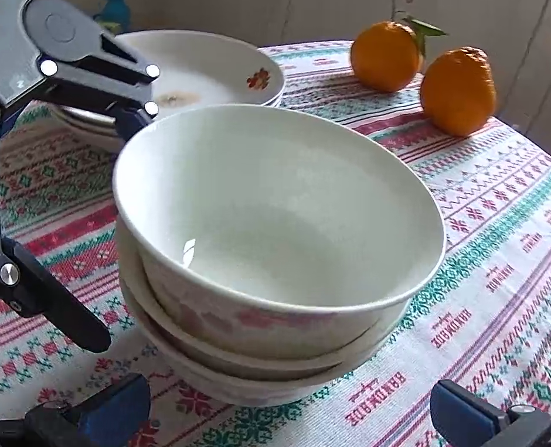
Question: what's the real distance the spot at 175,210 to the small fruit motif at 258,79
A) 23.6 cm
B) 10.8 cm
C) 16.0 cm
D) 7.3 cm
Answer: A

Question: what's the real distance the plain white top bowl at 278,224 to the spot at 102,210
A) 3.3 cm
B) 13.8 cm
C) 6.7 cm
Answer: B

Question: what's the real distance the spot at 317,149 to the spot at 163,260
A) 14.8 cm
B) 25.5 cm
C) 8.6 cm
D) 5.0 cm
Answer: C

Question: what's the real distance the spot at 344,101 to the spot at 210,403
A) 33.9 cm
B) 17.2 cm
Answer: A

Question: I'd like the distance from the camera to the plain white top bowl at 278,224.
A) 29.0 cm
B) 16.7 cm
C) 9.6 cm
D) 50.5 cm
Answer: B

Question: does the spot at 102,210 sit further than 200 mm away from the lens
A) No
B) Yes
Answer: B

